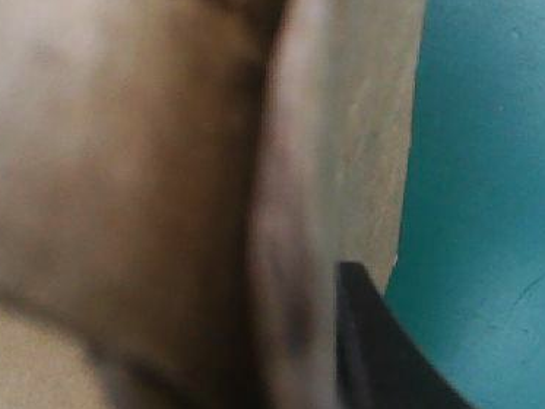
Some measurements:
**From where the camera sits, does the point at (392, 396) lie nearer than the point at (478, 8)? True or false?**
true

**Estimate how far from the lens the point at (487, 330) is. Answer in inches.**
about 10.5 inches

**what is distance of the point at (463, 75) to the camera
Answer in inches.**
about 10.2 inches

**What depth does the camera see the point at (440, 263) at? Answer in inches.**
about 10.6 inches

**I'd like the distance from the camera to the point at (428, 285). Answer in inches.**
about 10.7 inches

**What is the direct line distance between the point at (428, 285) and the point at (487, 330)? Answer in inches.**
about 1.0 inches

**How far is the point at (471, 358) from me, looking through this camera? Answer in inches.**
about 10.6 inches

